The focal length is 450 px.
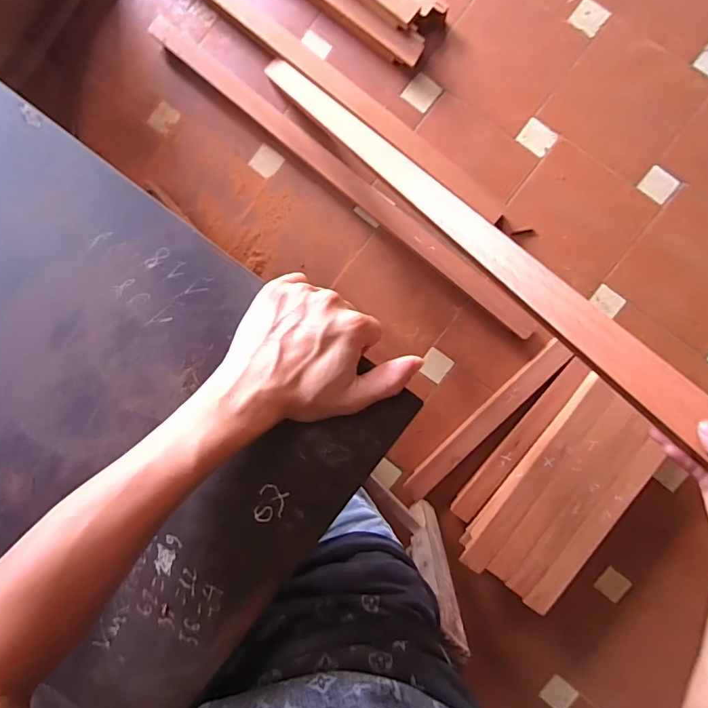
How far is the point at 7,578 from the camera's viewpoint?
25.9cm

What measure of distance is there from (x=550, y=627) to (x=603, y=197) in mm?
1091

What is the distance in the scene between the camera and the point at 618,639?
112.9 cm

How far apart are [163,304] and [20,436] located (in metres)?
0.162

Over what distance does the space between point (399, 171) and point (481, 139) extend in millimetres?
446

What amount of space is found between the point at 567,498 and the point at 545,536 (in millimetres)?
101

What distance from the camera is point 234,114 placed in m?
1.172

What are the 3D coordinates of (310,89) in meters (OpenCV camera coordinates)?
(-0.110, -0.657, 1.103)

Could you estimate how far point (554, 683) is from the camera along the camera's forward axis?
3.833 feet

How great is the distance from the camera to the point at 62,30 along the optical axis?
3.816 feet

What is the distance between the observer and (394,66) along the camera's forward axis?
3.666 ft

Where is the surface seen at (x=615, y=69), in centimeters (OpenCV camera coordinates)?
(62.0, -67.7, 108.2)

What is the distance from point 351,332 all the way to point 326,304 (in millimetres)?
27

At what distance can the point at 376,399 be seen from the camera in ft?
1.060

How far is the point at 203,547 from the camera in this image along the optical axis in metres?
0.360

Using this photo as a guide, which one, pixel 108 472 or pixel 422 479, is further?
pixel 422 479

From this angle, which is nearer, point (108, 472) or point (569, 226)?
point (108, 472)

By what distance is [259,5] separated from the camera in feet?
3.772

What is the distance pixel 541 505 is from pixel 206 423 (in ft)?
3.191

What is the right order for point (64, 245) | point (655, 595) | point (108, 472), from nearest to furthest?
1. point (108, 472)
2. point (64, 245)
3. point (655, 595)

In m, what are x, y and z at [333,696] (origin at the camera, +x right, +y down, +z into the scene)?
(-0.015, 0.237, 0.317)

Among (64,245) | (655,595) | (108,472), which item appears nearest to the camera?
(108,472)

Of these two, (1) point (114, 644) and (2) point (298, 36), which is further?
(2) point (298, 36)
